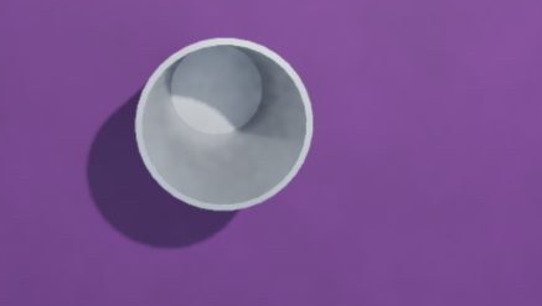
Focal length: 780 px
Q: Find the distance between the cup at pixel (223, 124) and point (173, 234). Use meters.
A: 0.082
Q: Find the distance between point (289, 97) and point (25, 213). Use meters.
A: 0.195
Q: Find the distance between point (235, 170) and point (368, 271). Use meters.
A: 0.143
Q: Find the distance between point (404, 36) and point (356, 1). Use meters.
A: 0.037
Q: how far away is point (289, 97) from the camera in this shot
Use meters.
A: 0.418
